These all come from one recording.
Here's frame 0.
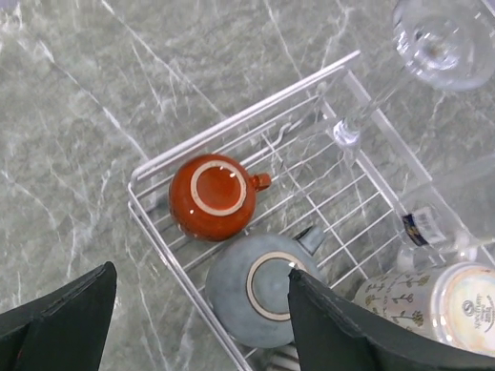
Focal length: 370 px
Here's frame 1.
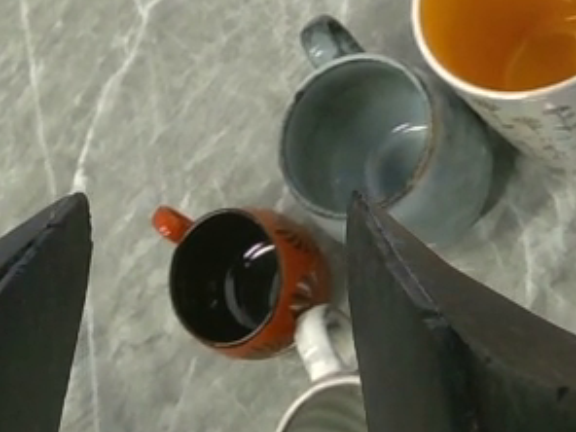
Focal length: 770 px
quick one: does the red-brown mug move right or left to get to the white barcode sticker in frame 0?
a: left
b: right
b
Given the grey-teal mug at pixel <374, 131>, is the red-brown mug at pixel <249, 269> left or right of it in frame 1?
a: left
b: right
a
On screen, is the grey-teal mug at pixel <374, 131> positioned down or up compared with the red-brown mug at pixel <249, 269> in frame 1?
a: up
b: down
a
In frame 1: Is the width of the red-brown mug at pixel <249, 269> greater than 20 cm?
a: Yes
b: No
b
